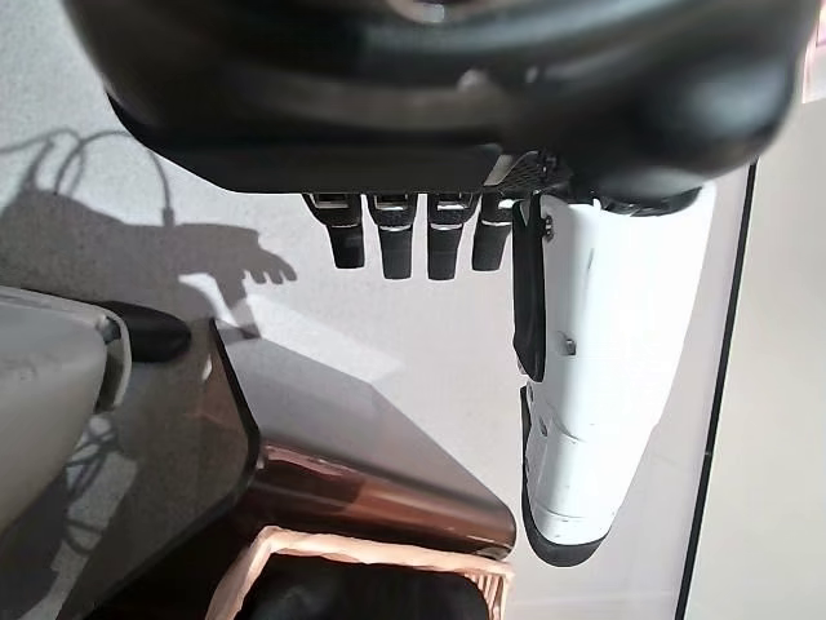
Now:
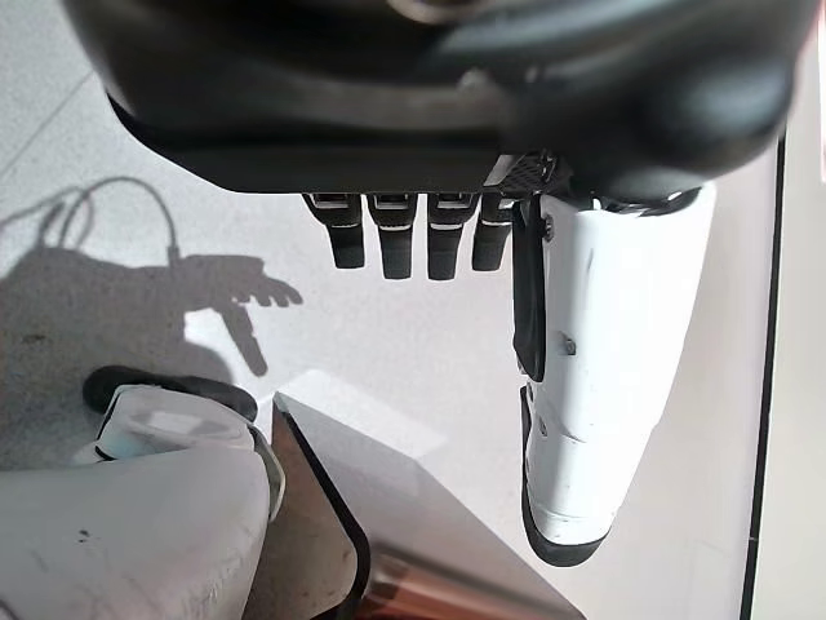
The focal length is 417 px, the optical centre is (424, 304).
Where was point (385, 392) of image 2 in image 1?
[335, 316]
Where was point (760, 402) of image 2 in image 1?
[724, 329]
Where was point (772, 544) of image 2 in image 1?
[725, 458]
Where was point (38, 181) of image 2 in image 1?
out of view
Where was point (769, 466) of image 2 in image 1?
[728, 389]
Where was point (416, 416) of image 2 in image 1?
[369, 340]
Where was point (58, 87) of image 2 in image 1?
out of view
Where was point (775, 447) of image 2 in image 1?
[734, 371]
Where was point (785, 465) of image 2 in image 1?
[742, 387]
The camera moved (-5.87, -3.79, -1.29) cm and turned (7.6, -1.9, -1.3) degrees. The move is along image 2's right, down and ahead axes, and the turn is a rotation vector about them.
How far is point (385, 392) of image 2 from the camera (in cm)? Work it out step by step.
Match in image 1: (335, 316)
Lens distortion: small
Corrected for the turn = (335, 316) rotated by (-7.6, 1.9, 1.3) degrees = (347, 370)
Disparity in x = 347 - 385 = -38 px
Pixels from centre = 347 - 424 = -77 px
Depth = (focal length × move right - pixels from centre × move ahead) / disparity = (417 × (-5.87) - (-77) × (-1.29)) / (-38) = (-2447.79 - 99.33) / (-38) = -2547.12 / (-38) = 67.0 cm
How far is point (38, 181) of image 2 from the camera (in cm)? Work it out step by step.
Match in image 1: out of view, so can't triangulate
Depth by eye ≈ 43.4 cm
